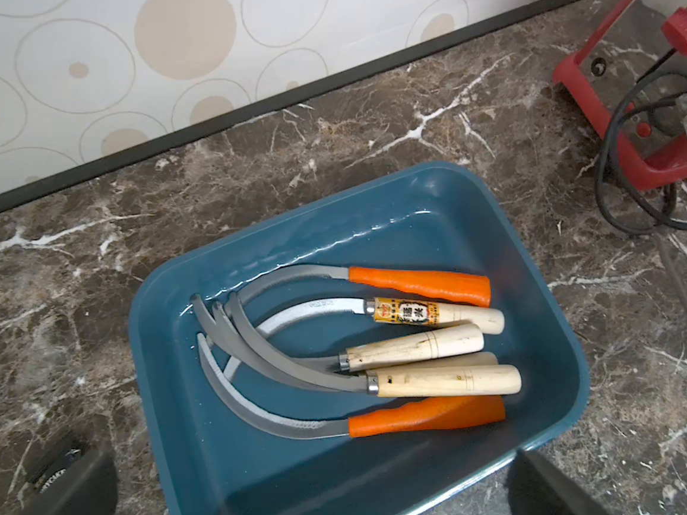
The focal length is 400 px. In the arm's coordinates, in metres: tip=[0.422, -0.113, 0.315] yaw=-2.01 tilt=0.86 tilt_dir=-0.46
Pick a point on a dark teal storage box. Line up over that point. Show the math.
Dark teal storage box: pixel (426, 211)
Spot straight below the gripper: (307, 434)
Error right in the image ≈ 0.130 m
Error up in the image ≈ 0.210 m
Image right, in the arm's axes = (cos(yaw), sin(yaw)) = (cos(-2.01), sin(-2.01)) = (-0.425, -0.905)
Image up, in the arm's axes = (-sin(yaw), cos(yaw)) = (0.905, -0.425)
Move = error right × image right + error up × image up = 0.130 × (-0.425, -0.905) + 0.210 × (0.905, -0.425) = (0.135, -0.207) m
New position = tip + move = (0.422, -0.113) + (0.135, -0.207) = (0.557, -0.320) m
Length of the move = √(0.135² + (-0.207)²) = 0.247 m
Already lined up (within 0.02 m)? 0.247 ≥ 0.02, so no
